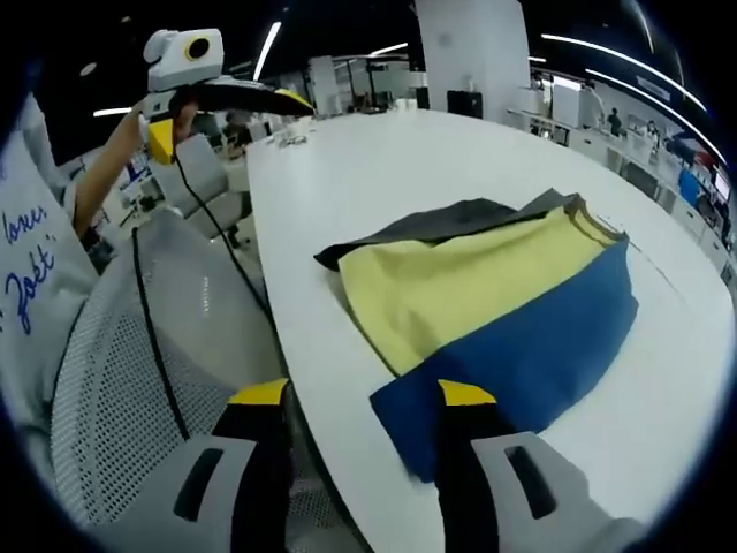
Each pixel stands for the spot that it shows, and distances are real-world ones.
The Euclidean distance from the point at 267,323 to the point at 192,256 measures 4.5 inches.
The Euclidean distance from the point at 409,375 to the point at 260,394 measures 4.6 inches.
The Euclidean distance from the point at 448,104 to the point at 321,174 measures 100.3 inches.
